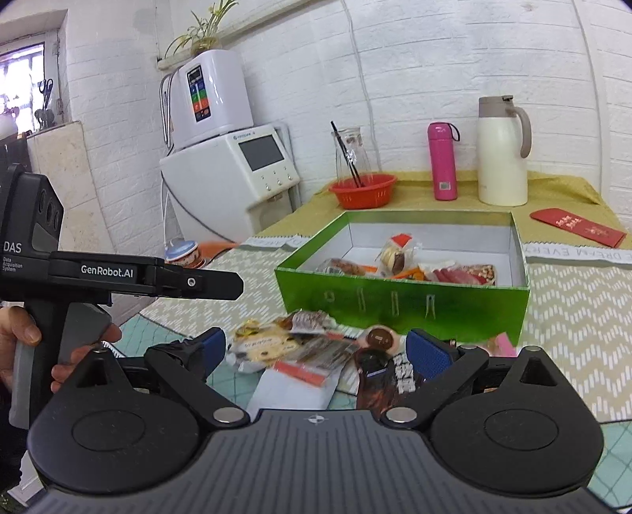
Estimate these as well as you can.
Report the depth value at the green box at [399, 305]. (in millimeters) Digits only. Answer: 279
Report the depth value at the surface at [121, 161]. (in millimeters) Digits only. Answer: 883
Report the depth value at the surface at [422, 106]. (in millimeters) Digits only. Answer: 685
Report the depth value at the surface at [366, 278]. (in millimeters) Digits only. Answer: 285
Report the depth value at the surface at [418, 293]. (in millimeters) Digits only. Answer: 262
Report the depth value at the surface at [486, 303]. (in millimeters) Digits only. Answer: 229
